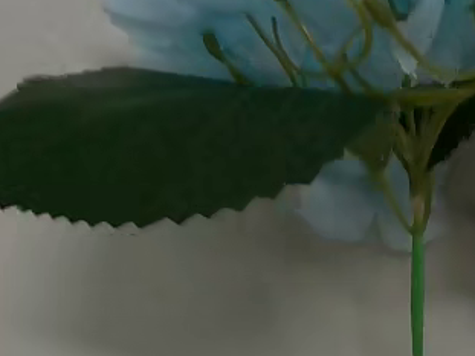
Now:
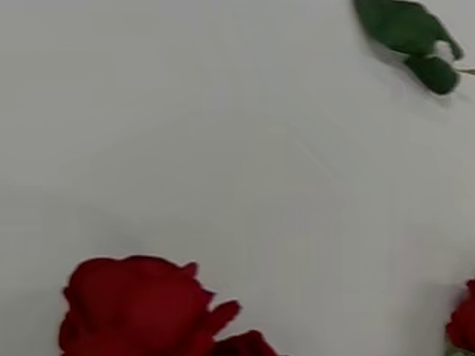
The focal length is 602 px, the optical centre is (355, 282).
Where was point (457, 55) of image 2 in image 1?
out of view
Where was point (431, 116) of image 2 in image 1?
out of view
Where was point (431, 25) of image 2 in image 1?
out of view
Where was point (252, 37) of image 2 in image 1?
out of view
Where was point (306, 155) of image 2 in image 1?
out of view
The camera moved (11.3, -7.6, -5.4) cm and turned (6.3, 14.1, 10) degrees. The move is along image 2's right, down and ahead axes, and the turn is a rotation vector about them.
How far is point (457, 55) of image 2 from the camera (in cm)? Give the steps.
In image 1: out of view, so can't triangulate
Estimated depth ≈ 46.5 cm
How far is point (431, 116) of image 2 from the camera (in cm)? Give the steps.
In image 1: out of view, so can't triangulate
Estimated depth ≈ 46.9 cm
